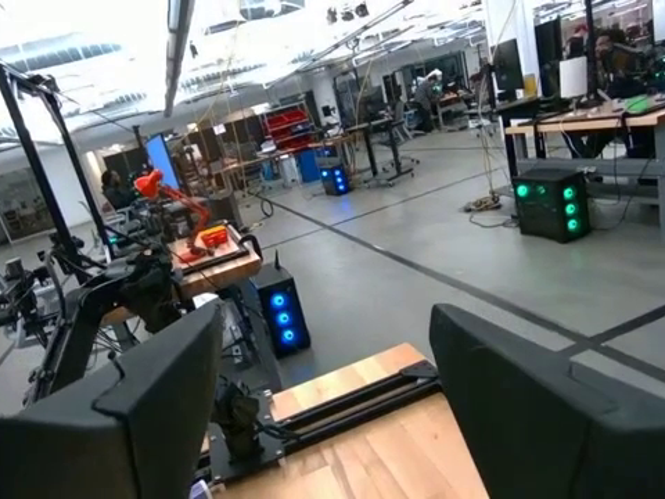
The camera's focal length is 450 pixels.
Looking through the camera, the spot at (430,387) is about 83.0 cm away.
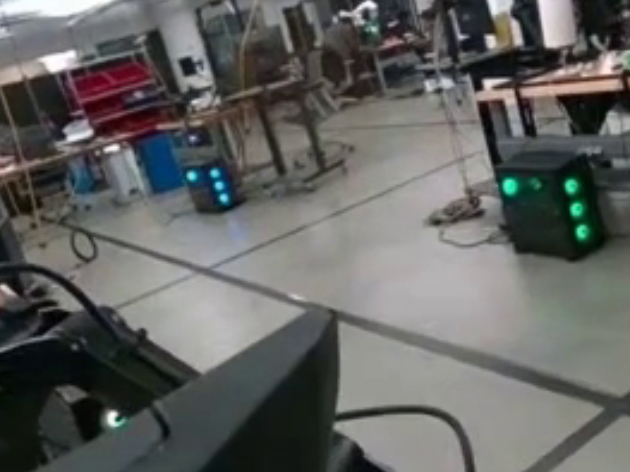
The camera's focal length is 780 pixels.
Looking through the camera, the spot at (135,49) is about 590.5 cm away.
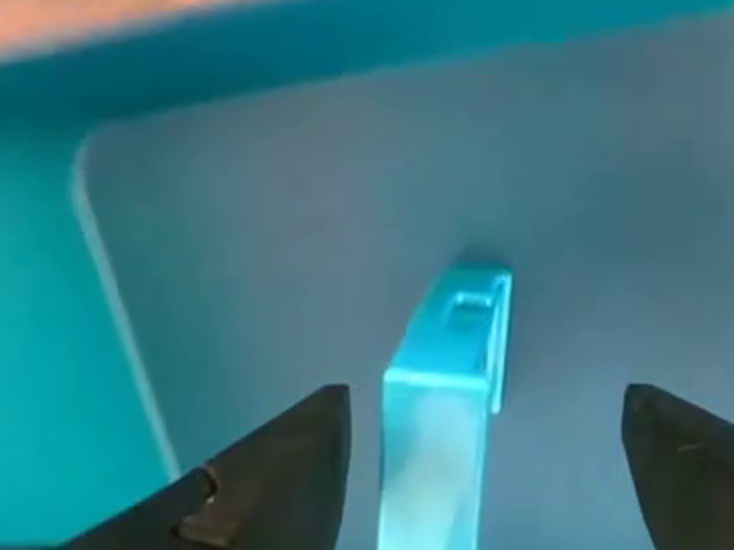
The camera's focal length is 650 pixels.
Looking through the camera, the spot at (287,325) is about 16.3 cm away.
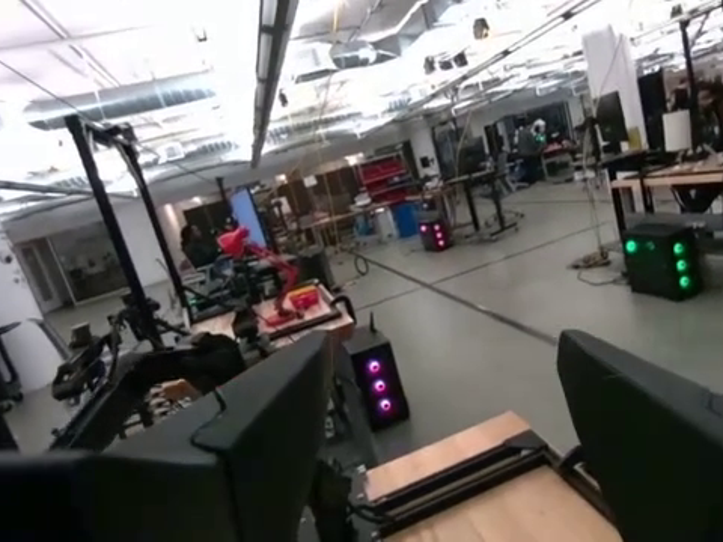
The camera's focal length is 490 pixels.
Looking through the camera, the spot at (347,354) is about 248.5 cm away.
